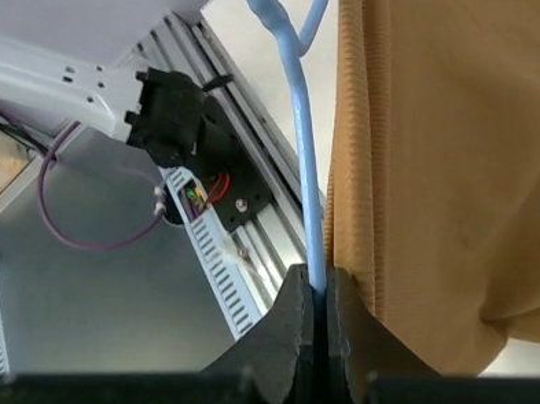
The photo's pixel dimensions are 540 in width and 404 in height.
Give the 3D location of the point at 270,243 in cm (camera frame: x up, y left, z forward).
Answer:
(-4.6, -0.1, 59.8)

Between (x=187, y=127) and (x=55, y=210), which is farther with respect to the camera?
(x=55, y=210)

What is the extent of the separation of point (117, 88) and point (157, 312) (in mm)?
266

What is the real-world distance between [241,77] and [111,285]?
318mm

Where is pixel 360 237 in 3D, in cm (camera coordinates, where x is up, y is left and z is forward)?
(-0.9, -2.3, 13.3)

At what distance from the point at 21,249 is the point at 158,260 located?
0.974 feet

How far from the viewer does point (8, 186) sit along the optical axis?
0.94 m

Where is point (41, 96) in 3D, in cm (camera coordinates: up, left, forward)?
(10.0, 21.6, 53.6)

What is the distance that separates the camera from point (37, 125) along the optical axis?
0.92 metres

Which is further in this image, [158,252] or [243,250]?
[158,252]

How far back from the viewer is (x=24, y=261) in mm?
844

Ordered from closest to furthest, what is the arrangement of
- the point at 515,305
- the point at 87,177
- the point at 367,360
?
the point at 367,360, the point at 515,305, the point at 87,177

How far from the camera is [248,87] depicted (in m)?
0.71

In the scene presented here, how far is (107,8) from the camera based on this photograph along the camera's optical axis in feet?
2.67

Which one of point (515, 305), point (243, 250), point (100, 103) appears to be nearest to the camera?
point (515, 305)

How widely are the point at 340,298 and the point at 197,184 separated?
1.936 ft

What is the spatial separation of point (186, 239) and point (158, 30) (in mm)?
372

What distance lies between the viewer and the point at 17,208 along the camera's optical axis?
90.8cm

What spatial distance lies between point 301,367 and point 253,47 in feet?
2.25

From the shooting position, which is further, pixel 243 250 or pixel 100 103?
pixel 243 250

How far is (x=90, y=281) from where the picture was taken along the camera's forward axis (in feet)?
2.45

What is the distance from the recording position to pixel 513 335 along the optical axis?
40.2 cm

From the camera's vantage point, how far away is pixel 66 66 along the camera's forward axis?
54.2 cm
